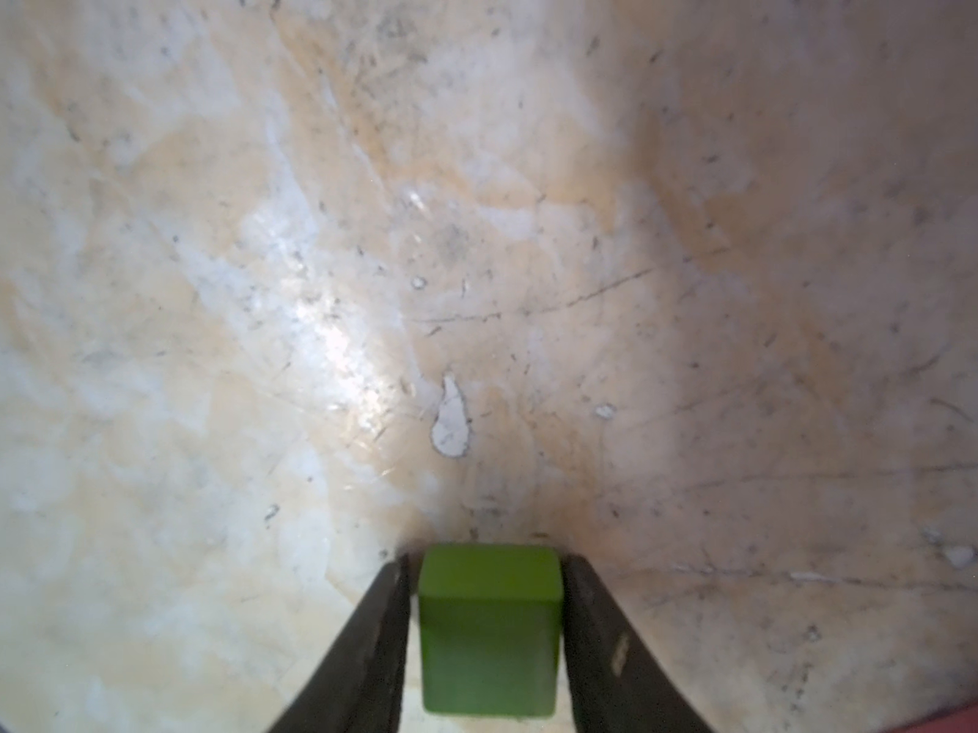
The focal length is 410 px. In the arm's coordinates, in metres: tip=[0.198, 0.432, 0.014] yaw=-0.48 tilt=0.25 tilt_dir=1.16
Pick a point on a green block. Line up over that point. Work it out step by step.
Green block: pixel (489, 627)
Going straight down, the gripper lands at: (478, 597)
Offset right in the image ≈ 0.003 m
Offset up in the image ≈ 0.001 m
Image right, in the arm's axes = (cos(yaw), sin(yaw)) = (cos(-0.48), sin(-0.48)) = (0.887, -0.462)
Image up, in the arm's axes = (-sin(yaw), cos(yaw)) = (0.462, 0.887)
Move = offset right * image right + offset up * image up = 0.003 * (0.887, -0.462) + 0.001 * (0.462, 0.887) = (0.003, 0.000) m
Goal = tip + move = (0.198, 0.432) + (0.003, 0.000) = (0.201, 0.432) m
Distance to move = sqrt(0.003^2 + 0.000^2) = 0.003 m
Lined up before the move (within 0.02 m)? 0.003 < 0.02, so yes
